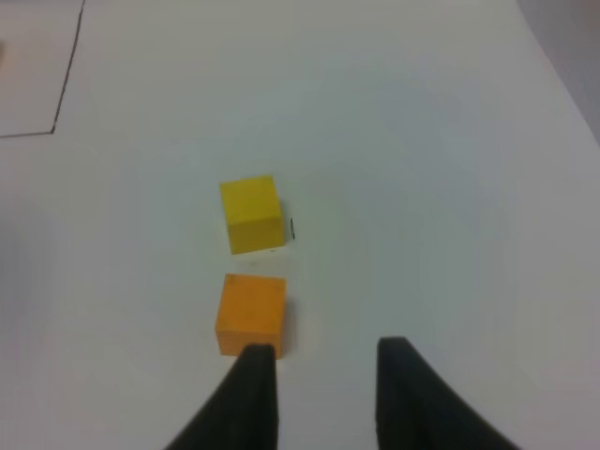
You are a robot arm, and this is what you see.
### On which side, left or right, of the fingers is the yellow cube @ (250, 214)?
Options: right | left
left

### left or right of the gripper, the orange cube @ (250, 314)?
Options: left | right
left

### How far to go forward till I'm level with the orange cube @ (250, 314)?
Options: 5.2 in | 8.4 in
8.4 in

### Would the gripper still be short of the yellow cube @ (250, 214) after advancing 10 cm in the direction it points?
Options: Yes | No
Yes

